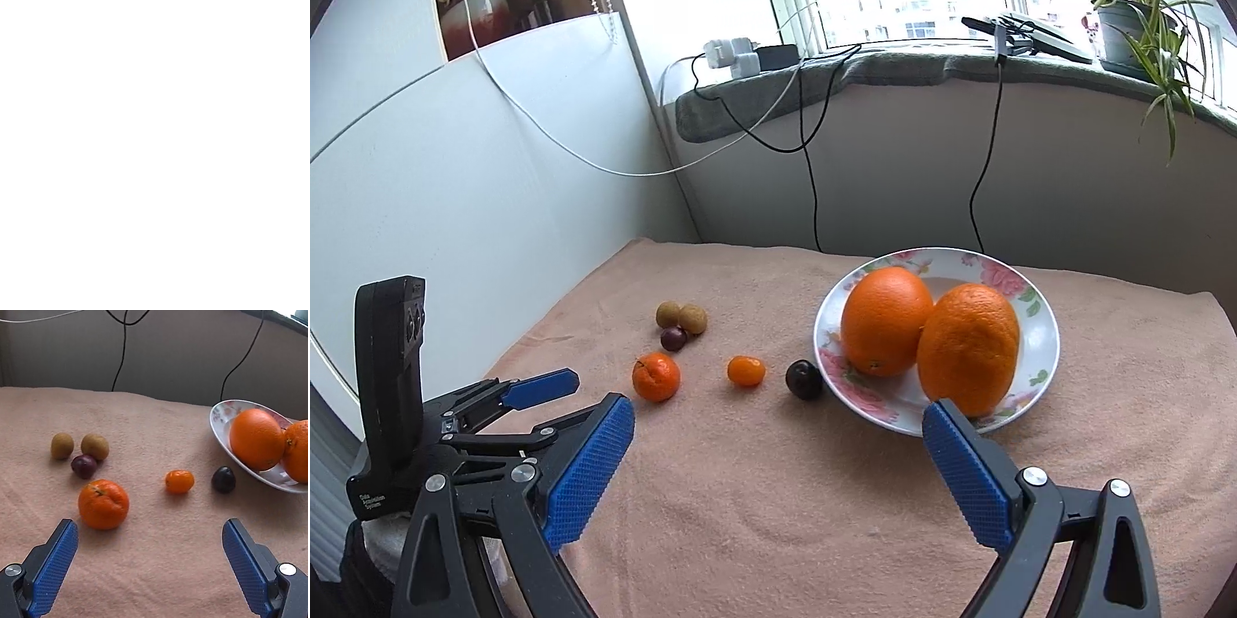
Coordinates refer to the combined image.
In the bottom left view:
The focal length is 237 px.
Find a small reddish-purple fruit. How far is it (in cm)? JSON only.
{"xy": [84, 466], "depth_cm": 21.4}
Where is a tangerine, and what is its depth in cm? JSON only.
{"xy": [103, 505], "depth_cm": 17.3}
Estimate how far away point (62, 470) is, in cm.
22.3
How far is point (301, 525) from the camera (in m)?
0.220
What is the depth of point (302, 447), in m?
0.216
